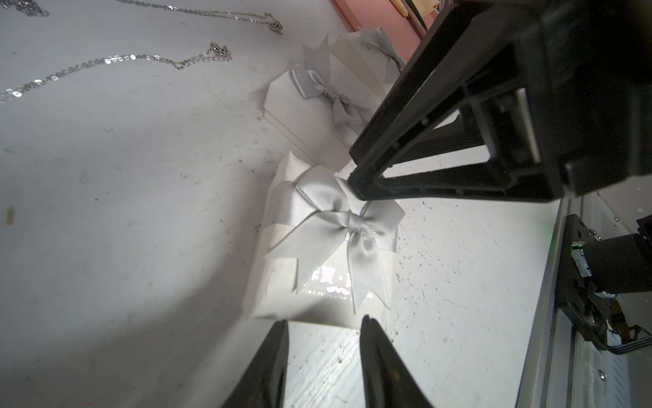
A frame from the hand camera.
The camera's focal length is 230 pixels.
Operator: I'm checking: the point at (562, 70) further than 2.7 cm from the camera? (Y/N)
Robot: Y
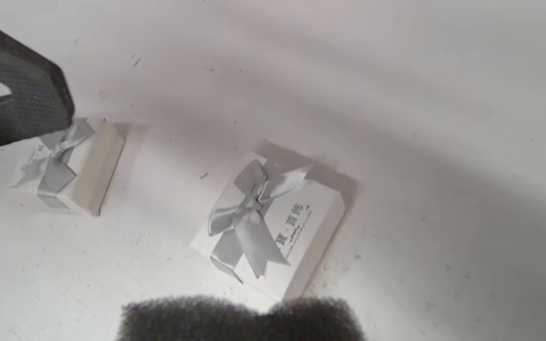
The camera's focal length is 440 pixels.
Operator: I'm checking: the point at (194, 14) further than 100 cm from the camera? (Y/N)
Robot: N
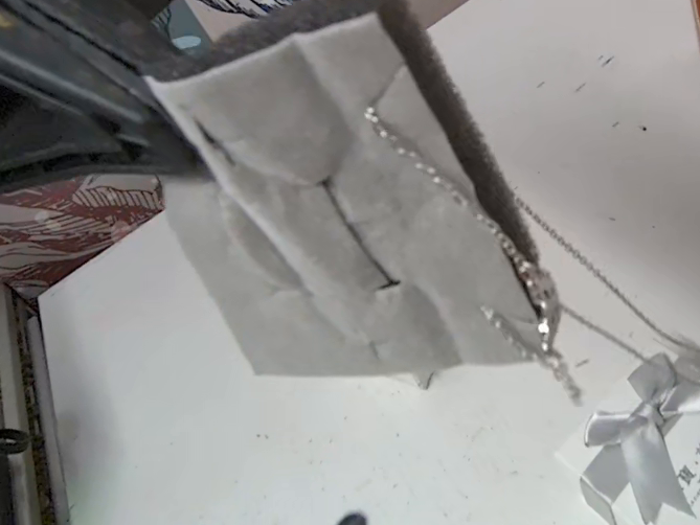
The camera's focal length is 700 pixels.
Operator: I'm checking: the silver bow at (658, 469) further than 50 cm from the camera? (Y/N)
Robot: N
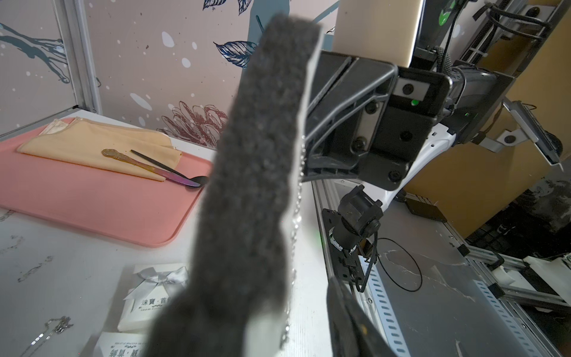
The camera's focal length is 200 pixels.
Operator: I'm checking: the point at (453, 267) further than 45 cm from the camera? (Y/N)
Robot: Y
